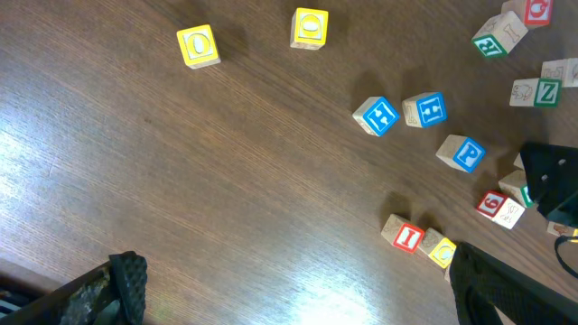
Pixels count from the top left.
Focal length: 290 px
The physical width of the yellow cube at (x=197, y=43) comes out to 3.1 cm.
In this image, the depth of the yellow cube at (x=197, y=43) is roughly 26.2 cm.
